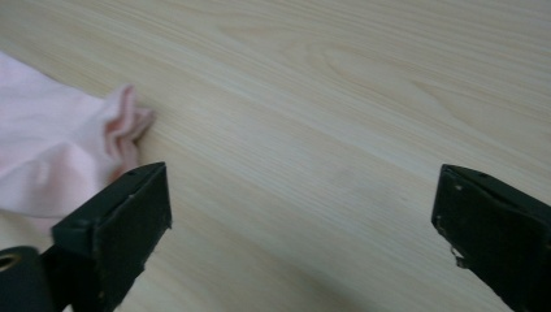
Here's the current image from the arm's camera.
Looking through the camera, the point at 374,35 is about 225 mm away.
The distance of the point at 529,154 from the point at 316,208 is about 136 mm.
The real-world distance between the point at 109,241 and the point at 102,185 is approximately 125 mm.
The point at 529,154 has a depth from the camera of 171 mm.
